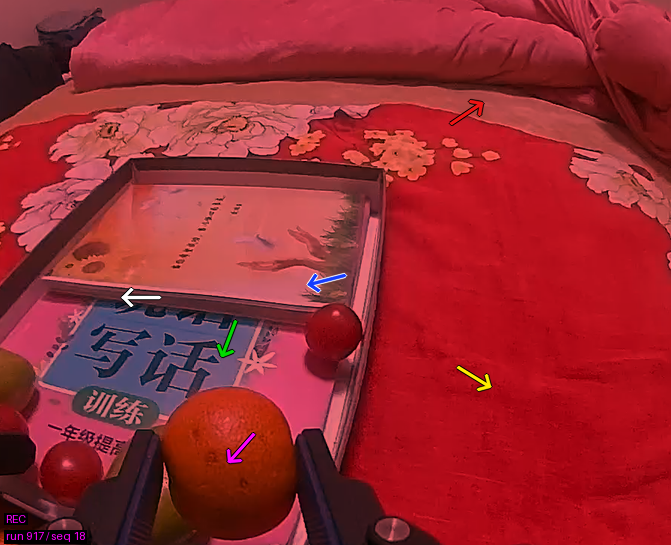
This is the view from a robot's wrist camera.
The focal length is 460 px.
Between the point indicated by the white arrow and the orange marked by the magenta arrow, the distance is 201 mm.
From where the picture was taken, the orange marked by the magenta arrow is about 98 mm away.
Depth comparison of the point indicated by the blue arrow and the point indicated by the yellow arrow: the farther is the point indicated by the blue arrow.
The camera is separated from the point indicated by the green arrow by 239 mm.
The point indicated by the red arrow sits 594 mm from the camera.
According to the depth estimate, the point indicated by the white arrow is 265 mm from the camera.
